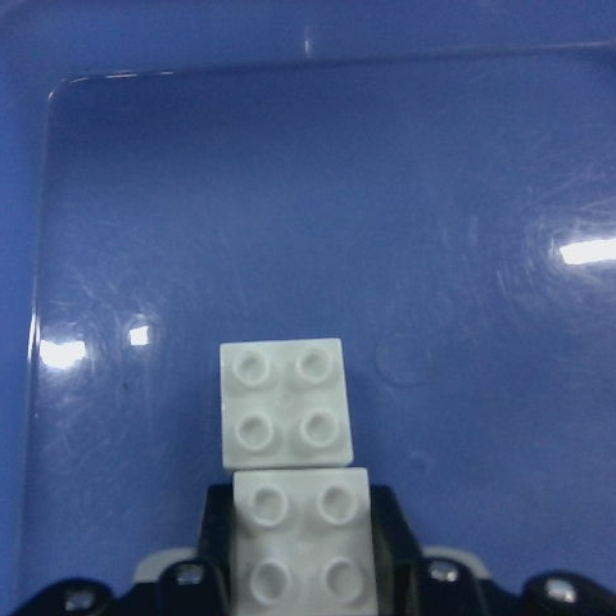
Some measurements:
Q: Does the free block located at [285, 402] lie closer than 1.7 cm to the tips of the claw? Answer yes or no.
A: no
